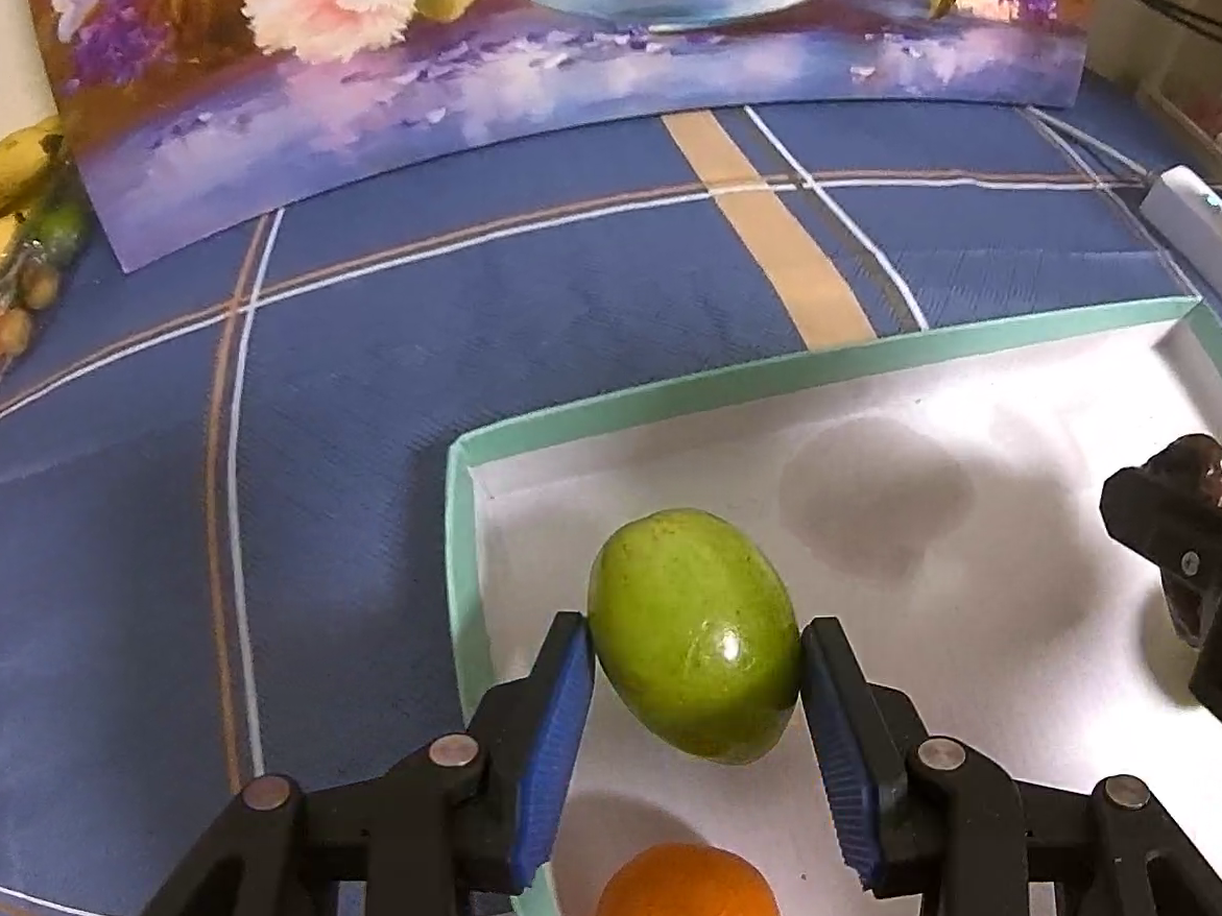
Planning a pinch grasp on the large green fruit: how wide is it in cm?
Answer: Looks like 3.4 centimetres.
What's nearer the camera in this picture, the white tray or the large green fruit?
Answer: The large green fruit sits closer.
